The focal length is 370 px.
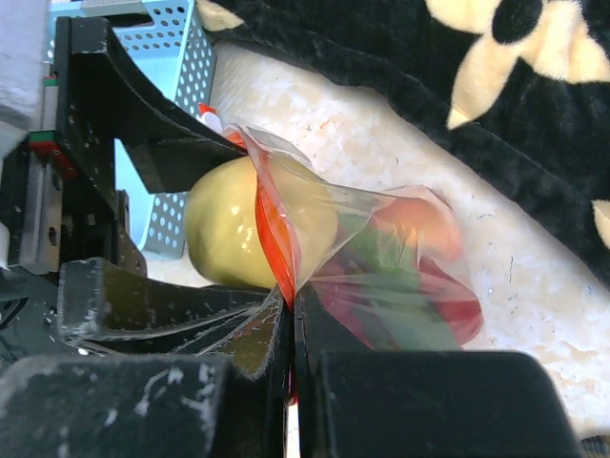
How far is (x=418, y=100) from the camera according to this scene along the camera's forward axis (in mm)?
329

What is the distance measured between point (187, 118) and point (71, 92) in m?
0.06

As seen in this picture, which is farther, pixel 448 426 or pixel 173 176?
pixel 173 176

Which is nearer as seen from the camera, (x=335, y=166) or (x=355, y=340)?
(x=355, y=340)

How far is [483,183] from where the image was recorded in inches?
14.67

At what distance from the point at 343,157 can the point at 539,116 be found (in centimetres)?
18.8

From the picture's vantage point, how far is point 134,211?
42.1 cm

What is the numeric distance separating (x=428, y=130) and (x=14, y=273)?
31.9cm

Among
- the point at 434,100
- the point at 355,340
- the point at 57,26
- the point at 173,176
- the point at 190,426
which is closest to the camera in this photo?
the point at 190,426

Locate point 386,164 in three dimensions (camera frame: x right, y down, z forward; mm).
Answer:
(87, -72, 396)

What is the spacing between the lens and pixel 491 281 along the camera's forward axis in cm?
34.7

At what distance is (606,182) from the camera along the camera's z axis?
0.880 ft

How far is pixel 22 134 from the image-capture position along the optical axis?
113mm

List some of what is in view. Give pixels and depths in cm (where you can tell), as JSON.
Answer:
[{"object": "zip-top bag", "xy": [381, 259]}, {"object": "yellow pear", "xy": [229, 238], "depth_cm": 16.9}]

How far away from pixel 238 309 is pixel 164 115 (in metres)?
0.09

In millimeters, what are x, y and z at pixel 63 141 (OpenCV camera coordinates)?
(-77, -29, 118)

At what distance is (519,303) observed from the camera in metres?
0.34

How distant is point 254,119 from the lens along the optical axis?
44.0cm
